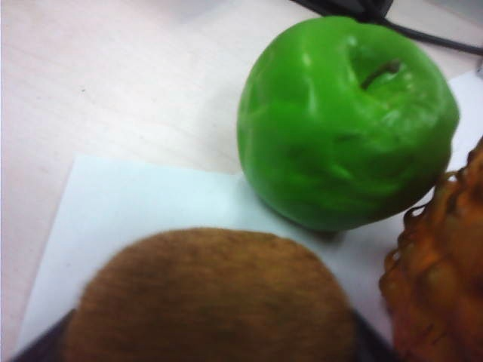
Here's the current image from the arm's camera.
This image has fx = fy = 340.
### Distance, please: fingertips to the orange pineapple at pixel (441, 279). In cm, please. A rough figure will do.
6 cm

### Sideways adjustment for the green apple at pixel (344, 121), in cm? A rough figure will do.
Right: 4 cm

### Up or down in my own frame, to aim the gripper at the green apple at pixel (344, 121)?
Up

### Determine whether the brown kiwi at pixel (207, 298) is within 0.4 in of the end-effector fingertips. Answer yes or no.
No

